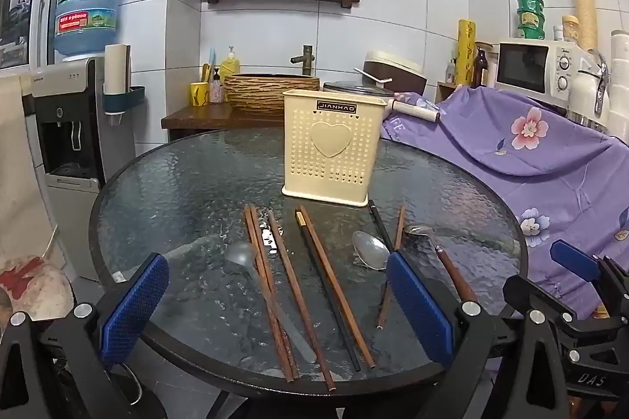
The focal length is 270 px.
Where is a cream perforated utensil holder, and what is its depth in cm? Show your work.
Pixel: (331, 131)
Edge pixels: (284, 139), (376, 153)
Size in the image = √((376 − 284)² + (153 − 139)²) = 93 px
Actual size ≈ 13.0 cm
Depth = focal length × actual size / size in the image = 270 × 13.0 / 93 = 37.7 cm
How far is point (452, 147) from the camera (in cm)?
78.2
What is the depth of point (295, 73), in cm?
128.5
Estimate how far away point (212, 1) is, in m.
1.127
